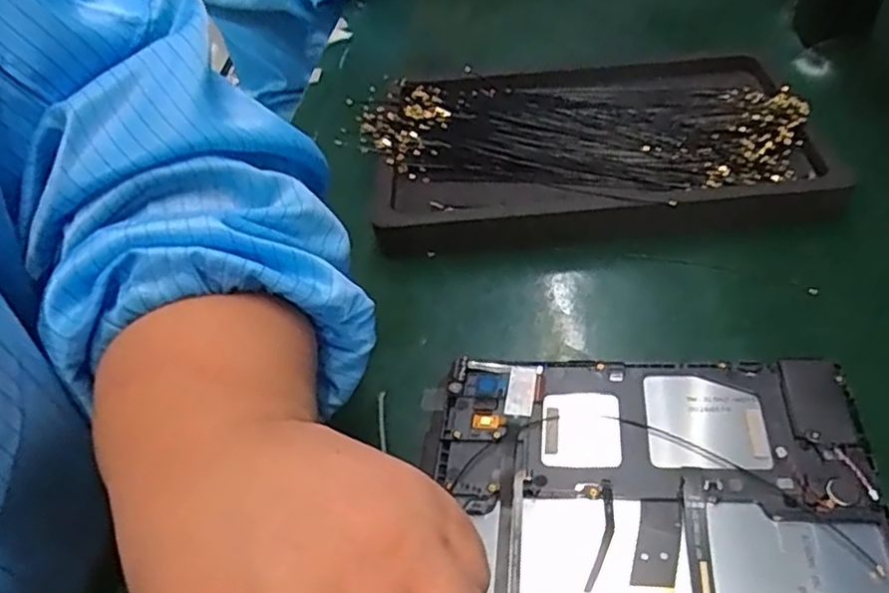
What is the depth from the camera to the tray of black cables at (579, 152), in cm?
39.4
